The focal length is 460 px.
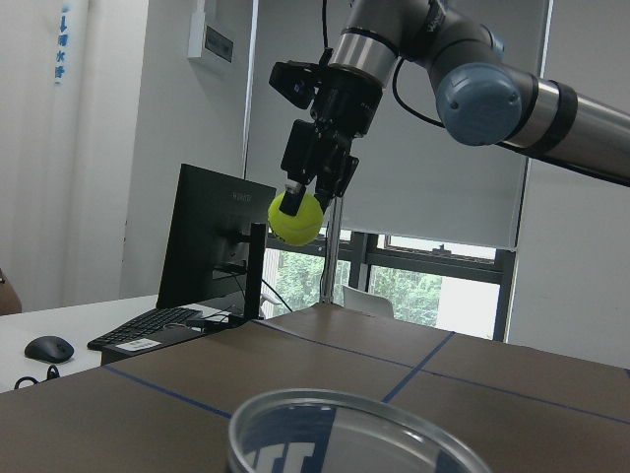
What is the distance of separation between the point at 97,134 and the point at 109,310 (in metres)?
1.13

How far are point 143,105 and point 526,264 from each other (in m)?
1.95

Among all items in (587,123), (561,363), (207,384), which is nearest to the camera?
(587,123)

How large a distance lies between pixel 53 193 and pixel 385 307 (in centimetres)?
163.6

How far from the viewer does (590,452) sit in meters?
0.61

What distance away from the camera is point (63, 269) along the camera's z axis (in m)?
2.24

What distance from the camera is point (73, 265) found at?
7.315ft

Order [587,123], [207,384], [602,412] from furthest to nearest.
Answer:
[602,412] > [207,384] > [587,123]

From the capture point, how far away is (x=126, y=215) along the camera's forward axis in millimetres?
2099

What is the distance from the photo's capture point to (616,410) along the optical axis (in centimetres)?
78.6

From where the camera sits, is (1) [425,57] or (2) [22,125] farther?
(2) [22,125]

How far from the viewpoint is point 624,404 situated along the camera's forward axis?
81.9 cm

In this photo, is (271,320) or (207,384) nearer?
(207,384)

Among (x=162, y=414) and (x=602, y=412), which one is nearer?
(x=162, y=414)

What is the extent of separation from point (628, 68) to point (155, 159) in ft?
7.29

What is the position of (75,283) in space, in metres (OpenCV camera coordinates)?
(-1.163, 0.218, 2.215)

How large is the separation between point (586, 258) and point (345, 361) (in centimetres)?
169.8

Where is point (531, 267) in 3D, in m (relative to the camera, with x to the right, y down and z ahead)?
(1.030, 0.139, 2.178)

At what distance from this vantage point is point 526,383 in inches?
34.23

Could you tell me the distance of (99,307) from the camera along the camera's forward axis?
139.7 centimetres

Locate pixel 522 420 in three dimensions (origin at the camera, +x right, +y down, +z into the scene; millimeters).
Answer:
(318, 279, 699)

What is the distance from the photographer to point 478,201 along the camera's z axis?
2.31 metres

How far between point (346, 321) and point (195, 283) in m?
0.40
